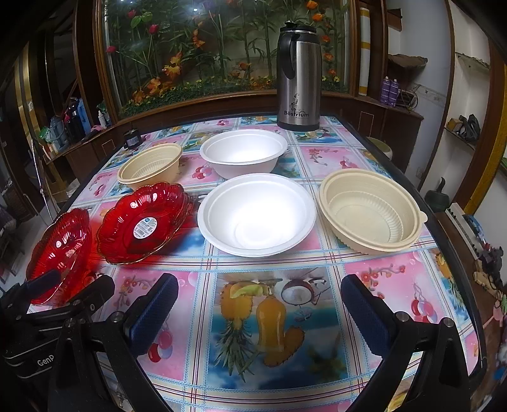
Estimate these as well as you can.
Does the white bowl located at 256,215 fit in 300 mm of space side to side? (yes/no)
yes
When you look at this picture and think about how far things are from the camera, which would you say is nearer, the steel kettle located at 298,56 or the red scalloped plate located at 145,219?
the red scalloped plate
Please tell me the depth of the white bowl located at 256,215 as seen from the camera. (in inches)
10.7 in
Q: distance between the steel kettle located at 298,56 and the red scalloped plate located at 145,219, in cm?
49.0 cm
